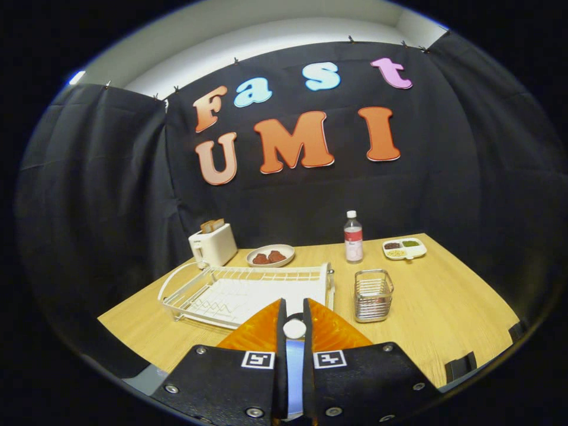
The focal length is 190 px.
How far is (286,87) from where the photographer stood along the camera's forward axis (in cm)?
76.9

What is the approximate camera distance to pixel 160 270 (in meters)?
0.921

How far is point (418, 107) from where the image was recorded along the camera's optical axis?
0.619 m

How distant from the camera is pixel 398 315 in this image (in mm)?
294

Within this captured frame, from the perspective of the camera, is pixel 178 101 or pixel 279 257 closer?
pixel 279 257

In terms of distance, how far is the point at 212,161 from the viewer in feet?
3.168

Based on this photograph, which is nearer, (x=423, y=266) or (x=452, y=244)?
(x=423, y=266)

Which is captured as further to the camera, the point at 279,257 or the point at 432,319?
the point at 279,257

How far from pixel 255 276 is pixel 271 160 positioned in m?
0.595

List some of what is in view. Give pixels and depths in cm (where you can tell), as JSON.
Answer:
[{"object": "white divided dish", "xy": [404, 248], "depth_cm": 56.8}, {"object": "clear plastic bottle", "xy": [352, 238]}, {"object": "white toaster", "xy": [212, 244], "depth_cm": 67.6}, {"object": "shallow pale bowl", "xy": [270, 255], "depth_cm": 73.8}, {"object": "light wooden desk", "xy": [460, 307]}, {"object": "white wire dish rack", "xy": [205, 289]}]

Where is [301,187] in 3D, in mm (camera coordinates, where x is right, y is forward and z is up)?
(79, 877, 136)

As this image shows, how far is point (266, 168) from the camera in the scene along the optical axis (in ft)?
2.953

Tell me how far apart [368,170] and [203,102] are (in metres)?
1.008

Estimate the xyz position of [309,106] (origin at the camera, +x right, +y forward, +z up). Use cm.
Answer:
(11.2, 77.1, 57.1)

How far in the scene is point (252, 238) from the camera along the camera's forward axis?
101.1 cm

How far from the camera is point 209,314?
0.396 meters

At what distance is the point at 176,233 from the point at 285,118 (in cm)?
94.5

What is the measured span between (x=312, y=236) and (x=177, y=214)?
31.95 inches
